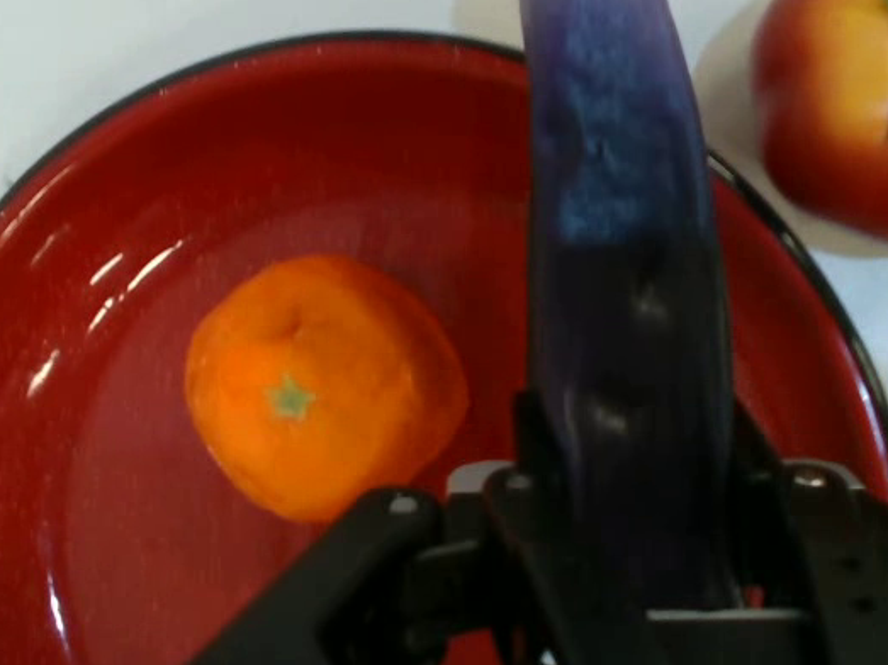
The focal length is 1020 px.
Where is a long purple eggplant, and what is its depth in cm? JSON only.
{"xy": [615, 238], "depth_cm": 15.9}
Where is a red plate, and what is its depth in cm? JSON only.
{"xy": [82, 440], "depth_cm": 28.7}
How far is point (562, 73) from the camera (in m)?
0.17
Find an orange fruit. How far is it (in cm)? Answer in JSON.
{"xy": [321, 382], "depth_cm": 23.5}
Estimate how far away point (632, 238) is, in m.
0.16
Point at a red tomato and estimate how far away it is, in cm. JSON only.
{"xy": [873, 68], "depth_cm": 21.0}
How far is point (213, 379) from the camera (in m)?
0.24
